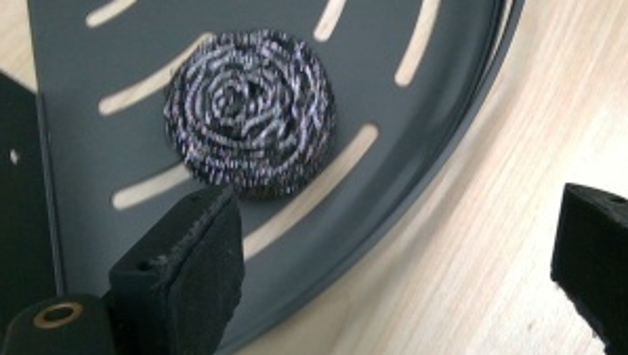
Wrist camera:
### What's the camera's distance to the spot at pixel (53, 57)?
A: 22 inches
B: 36 inches
C: 13 inches
D: 8 inches
D: 8 inches

### Give me the range from the camera to the spot at pixel (66, 160).
A: 5 inches
B: 8 inches
B: 8 inches

### What distance separates the spot at pixel (148, 53) from the camera?
A: 8 inches
B: 17 inches
C: 4 inches
D: 37 inches
A: 8 inches

### I'm wondering how far the spot at pixel (345, 230) is from the spot at pixel (343, 28).
A: 7 inches
B: 4 inches
C: 32 inches
D: 15 inches
B: 4 inches

### Tell me the distance from the viewpoint to the spot at pixel (345, 230).
A: 12 inches
B: 7 inches
C: 33 inches
D: 20 inches
B: 7 inches

### How far does the camera sit from the spot at pixel (120, 101)?
A: 8 inches
B: 30 inches
C: 15 inches
D: 59 inches
A: 8 inches

### If I'm looking through this camera, how far away is the spot at pixel (343, 28)?
A: 30 inches
B: 15 inches
C: 8 inches
D: 4 inches
C: 8 inches

